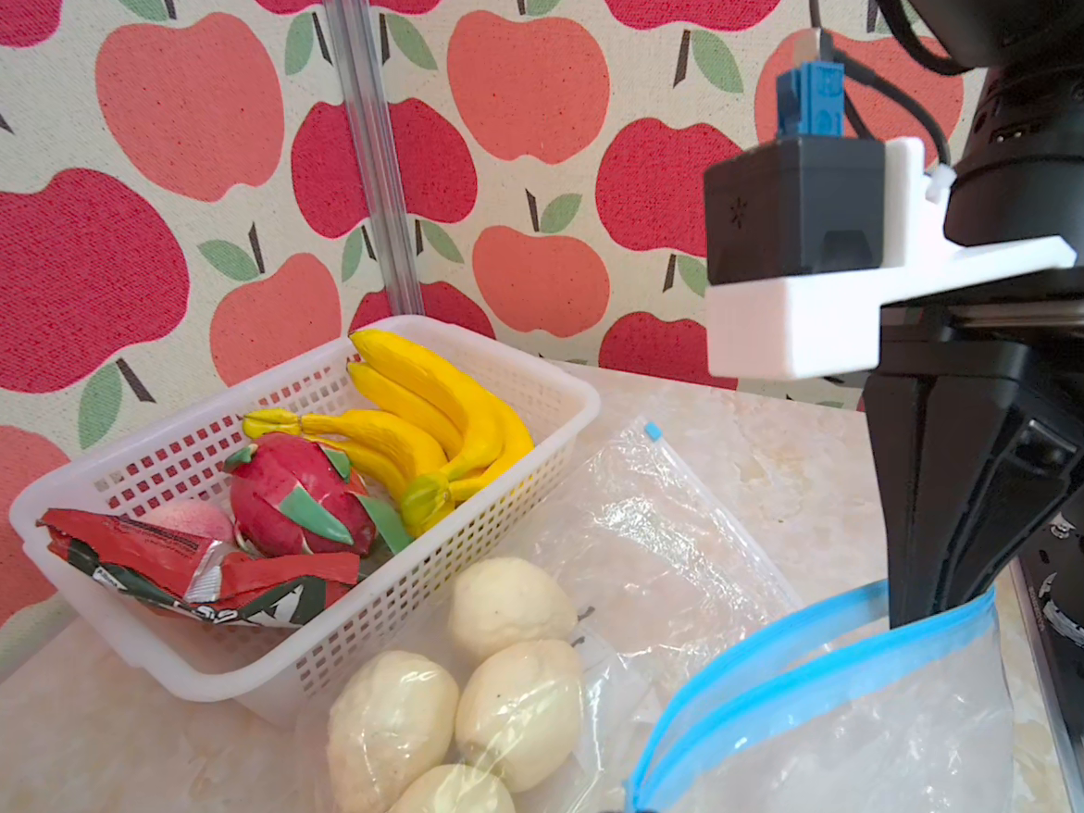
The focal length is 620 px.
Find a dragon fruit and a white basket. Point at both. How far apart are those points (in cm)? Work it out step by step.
Dragon fruit: pixel (296, 513), depth ≈ 44.8 cm
White basket: pixel (265, 668), depth ≈ 32.1 cm
Offset across the image ≈ 8.7 cm
Depth offset = 44.8 − 32.1 = 12.7 cm
Distance = √(offset across the image² + depth offset²) = √(8.7² + 12.7²) = 15.4 cm
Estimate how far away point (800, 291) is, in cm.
11.6
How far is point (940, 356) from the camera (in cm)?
17.0
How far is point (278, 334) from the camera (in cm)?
67.9
